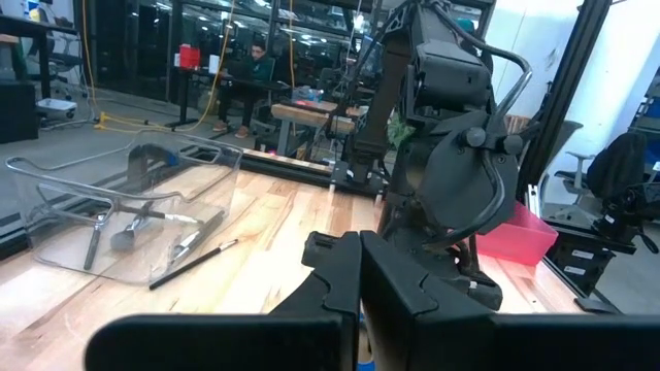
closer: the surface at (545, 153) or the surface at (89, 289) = The surface at (89, 289)
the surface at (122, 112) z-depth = 4.3 metres
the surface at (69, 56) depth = 4.1 metres
